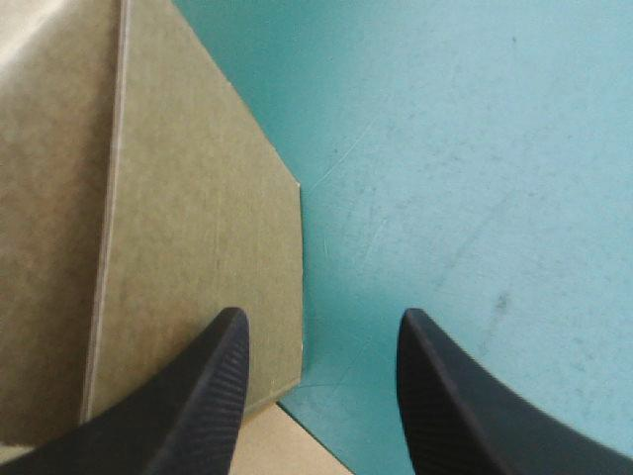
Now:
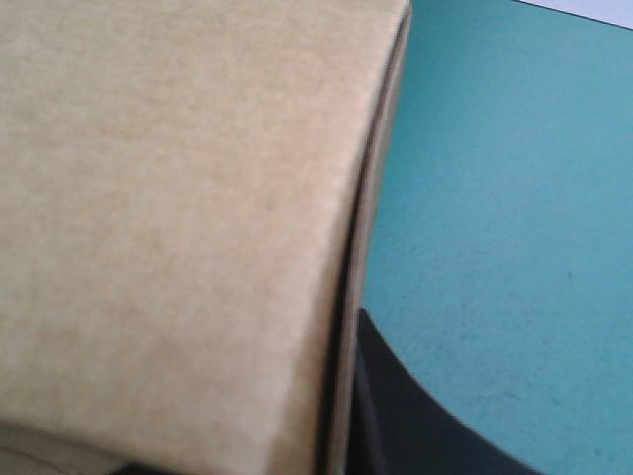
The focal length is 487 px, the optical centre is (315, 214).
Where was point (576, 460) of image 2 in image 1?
[512, 206]
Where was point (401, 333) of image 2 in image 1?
[352, 124]
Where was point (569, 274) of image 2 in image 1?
[513, 38]
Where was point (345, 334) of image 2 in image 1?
on the gripper
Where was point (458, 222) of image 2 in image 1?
[402, 0]
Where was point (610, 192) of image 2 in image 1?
out of view
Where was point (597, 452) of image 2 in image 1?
[532, 197]
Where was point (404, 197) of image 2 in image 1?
out of view
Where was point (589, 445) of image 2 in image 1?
[525, 192]
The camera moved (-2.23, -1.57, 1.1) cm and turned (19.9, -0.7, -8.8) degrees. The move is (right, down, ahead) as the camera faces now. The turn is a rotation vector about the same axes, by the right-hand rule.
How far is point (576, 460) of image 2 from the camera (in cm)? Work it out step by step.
Same point in image 1: (512, 206)
Lens distortion: small
Without the rotation = (512, 206) rotated by (-19.9, 0.7, 8.8) degrees = (518, 415)
Shift in x = 518 - 576 = -58 px
Pixels from centre = 518 - 315 = 203 px
Depth = (focal length · move right - pixels from centre · move ahead) / shift = (487 · (-2.23) - 203 · 1.1) / (-58) = (-1086.01 - 223.3) / (-58) = -1309.31 / (-58) = 22.6 cm
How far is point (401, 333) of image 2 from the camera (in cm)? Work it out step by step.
Same point in image 1: (352, 124)
Lens distortion: small
Without the rotation = (352, 124) rotated by (-19.9, 0.7, 8.8) degrees = (358, 301)
Shift in x = 358 - 401 = -43 px
Pixels from centre = 358 - 315 = 43 px
Depth = (focal length · move right - pixels from centre · move ahead) / shift = (487 · (-2.23) - 43 · 1.1) / (-43) = (-1086.01 - 47.3) / (-43) = -1133.31 / (-43) = 26.4 cm
